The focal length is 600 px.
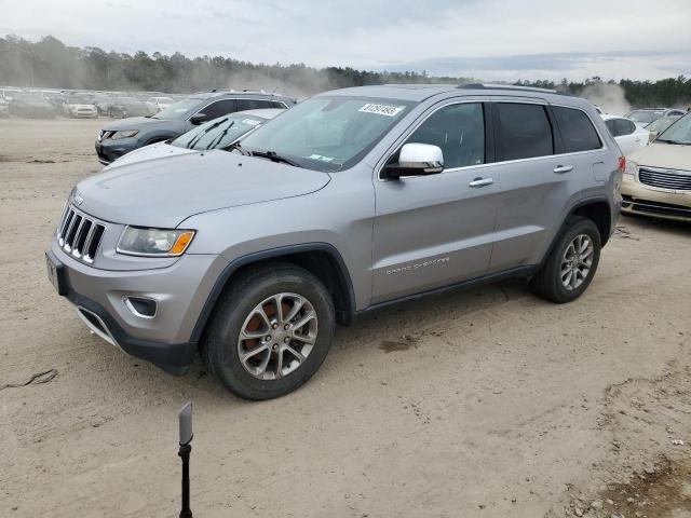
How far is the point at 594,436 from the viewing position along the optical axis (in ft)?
11.0

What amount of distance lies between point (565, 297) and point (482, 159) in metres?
1.70

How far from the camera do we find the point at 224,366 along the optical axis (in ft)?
10.8

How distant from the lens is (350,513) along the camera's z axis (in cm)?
271

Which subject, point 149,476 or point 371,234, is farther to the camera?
point 371,234

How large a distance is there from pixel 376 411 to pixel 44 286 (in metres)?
3.31

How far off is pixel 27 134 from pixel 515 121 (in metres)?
20.9

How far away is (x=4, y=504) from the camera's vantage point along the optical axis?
2.67 meters

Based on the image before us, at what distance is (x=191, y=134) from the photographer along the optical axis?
8633 millimetres

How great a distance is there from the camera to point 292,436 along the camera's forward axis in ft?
10.7

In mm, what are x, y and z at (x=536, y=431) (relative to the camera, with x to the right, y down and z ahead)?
(1075, 971, 3389)

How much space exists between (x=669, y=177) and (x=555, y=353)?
17.3 ft

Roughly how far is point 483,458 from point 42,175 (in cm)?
1064

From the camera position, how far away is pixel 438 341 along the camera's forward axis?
4.50 meters

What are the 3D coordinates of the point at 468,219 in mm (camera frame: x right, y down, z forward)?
(872, -281, 4277)

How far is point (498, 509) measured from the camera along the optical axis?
9.07 ft

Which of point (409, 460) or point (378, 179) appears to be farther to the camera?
point (378, 179)

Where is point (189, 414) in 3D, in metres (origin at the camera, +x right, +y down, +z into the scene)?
(-0.54, 0.54, 2.10)

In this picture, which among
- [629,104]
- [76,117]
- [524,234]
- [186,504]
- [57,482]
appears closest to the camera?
[186,504]

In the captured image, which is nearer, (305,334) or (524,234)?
(305,334)

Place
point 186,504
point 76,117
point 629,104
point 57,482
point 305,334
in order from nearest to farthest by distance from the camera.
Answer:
point 186,504, point 57,482, point 305,334, point 76,117, point 629,104

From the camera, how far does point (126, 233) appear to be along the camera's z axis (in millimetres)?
3160

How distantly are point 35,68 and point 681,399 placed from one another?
219 feet
